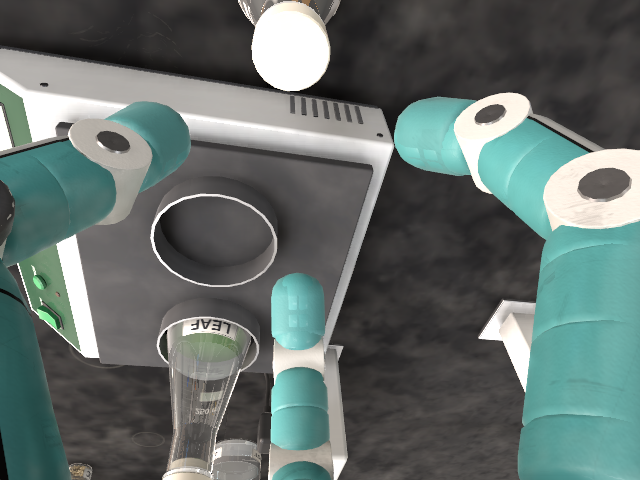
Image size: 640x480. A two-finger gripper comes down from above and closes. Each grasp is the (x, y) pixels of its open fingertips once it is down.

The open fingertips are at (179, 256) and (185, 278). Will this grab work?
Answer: No

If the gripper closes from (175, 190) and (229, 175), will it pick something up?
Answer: No

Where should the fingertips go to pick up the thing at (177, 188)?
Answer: [[257, 236], [289, 241]]

